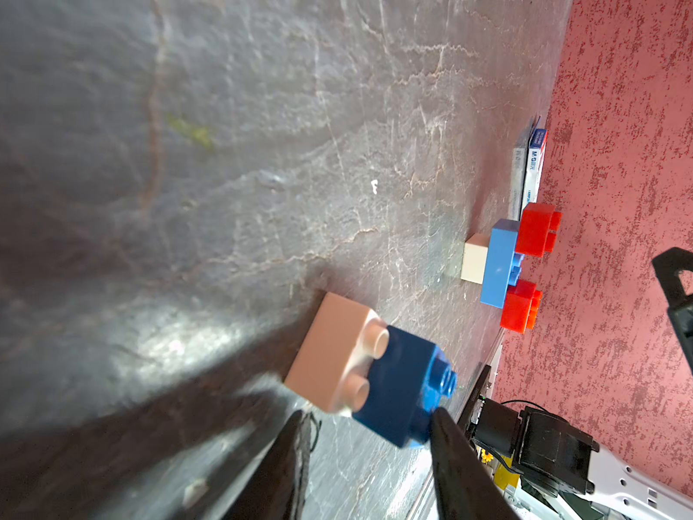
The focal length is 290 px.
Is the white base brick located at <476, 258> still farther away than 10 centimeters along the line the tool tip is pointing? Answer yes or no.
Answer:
yes
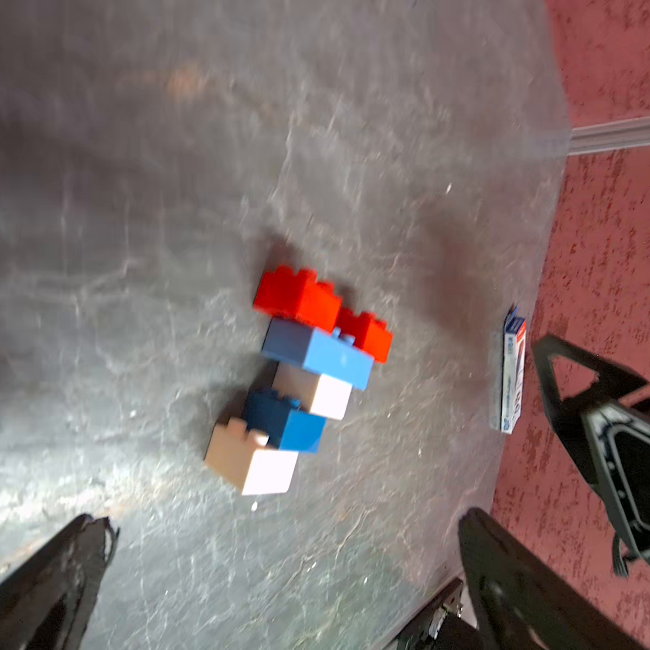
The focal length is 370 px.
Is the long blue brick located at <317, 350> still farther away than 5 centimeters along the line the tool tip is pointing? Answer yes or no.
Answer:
yes
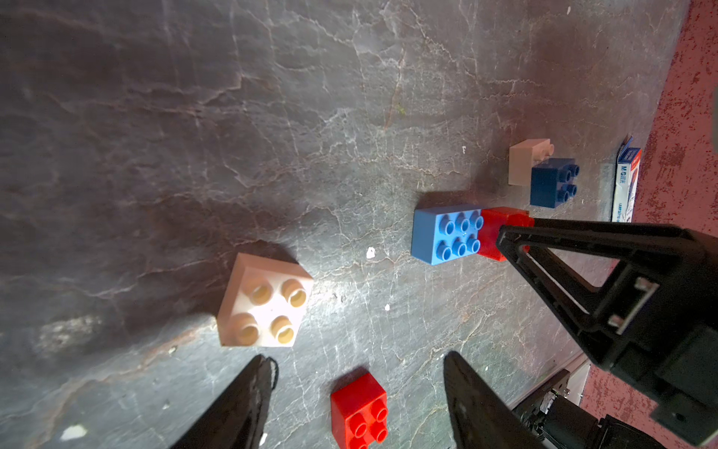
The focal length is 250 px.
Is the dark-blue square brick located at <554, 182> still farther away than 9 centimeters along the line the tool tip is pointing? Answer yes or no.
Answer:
yes
